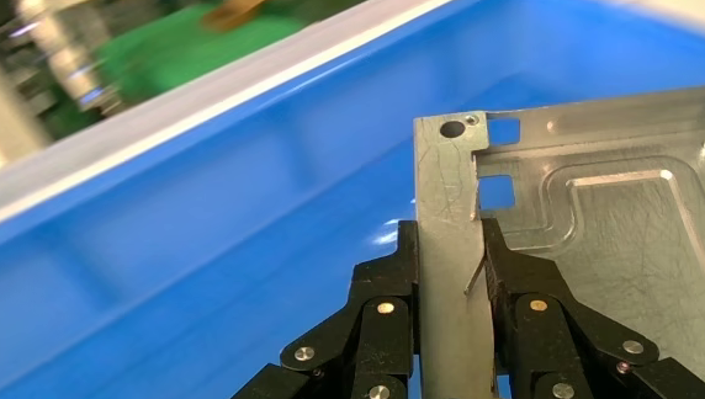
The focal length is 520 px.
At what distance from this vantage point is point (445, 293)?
0.14 m

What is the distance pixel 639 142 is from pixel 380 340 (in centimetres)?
13.0

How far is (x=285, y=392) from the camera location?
0.10m

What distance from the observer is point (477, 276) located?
0.15m

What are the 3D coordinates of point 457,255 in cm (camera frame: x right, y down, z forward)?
(3.1, 1.6, 15.1)

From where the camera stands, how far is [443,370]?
132mm

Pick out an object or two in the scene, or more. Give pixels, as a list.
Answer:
- blue tray [134, 296]

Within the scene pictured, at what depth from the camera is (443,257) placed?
0.498 ft

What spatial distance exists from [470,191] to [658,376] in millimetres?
84

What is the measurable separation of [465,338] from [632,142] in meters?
0.10

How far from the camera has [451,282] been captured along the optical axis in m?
0.15

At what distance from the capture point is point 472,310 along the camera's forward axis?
0.458ft

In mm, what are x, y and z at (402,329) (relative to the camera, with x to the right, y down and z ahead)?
(11, 28, 111)

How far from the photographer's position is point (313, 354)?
4.20 inches
